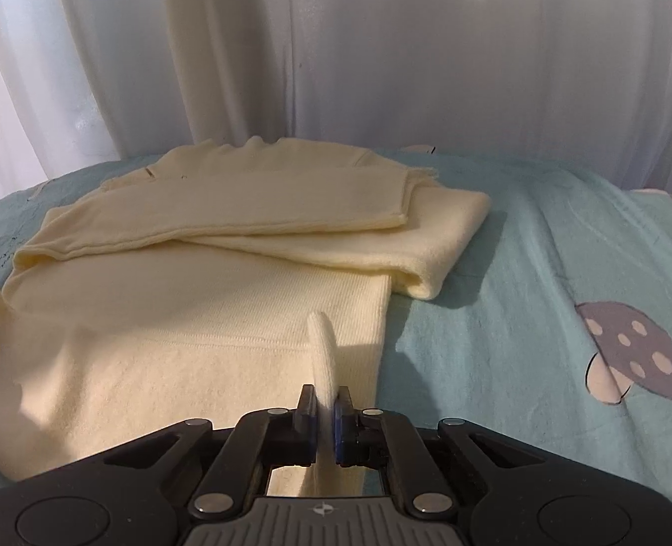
Camera-wise, pixel [198, 132] or pixel [466, 289], which is closer?
Pixel [466, 289]
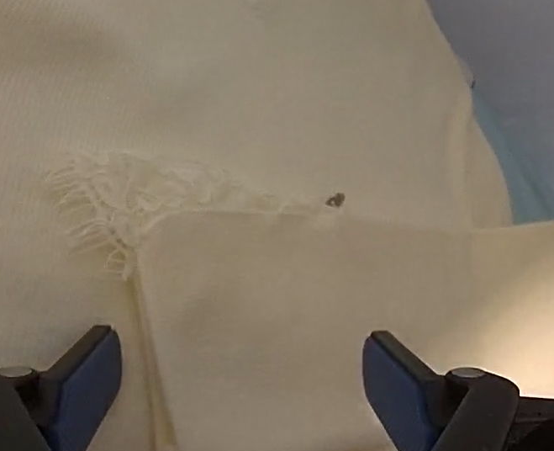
Camera-wise, pixel [203, 142] or pixel [39, 156], which is closer?
Pixel [39, 156]
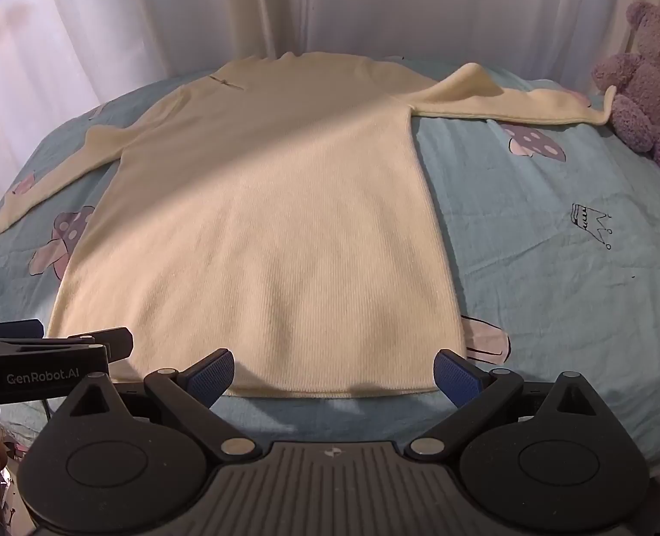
Camera-wise, pixel [276, 307] or pixel [159, 125], which is closer?
Pixel [276, 307]
